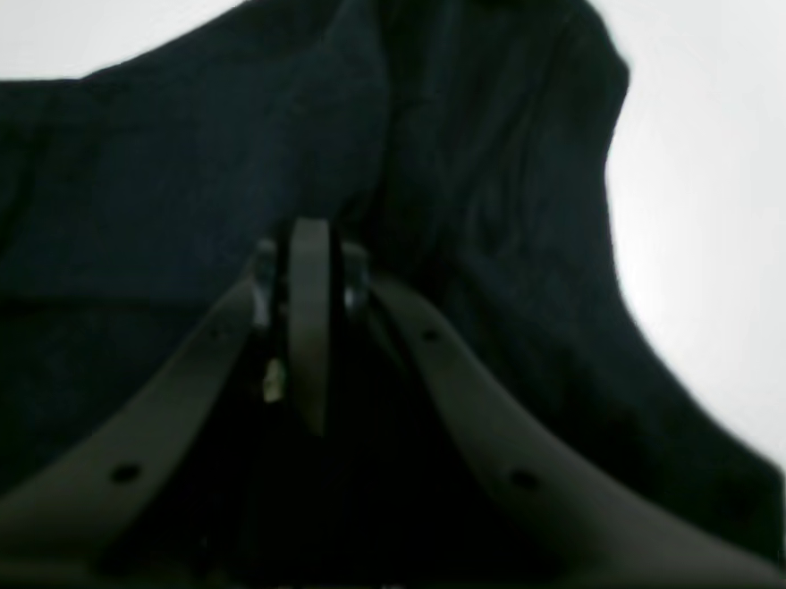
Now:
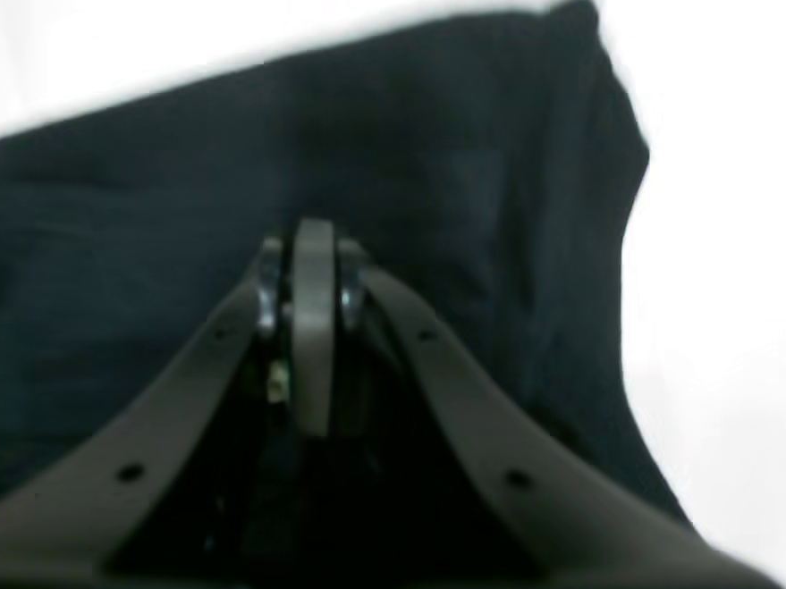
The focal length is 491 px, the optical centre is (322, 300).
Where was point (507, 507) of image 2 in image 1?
on the gripper
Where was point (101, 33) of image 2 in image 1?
out of view
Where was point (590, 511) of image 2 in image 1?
on the gripper
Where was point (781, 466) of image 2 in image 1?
out of view
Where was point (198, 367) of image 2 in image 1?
on the gripper
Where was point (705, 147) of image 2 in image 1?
out of view
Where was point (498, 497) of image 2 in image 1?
on the gripper
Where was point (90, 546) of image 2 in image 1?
on the gripper
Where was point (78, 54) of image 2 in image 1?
out of view
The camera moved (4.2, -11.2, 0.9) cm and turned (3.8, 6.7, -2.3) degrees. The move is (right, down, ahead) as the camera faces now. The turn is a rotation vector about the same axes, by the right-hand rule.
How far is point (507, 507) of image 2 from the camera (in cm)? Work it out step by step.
Match in image 1: it moves with the camera, so can't triangulate
Estimated depth ≈ 5.3 cm
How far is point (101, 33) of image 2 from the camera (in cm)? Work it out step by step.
Match in image 1: out of view, so can't triangulate
Estimated depth ≈ 18.1 cm
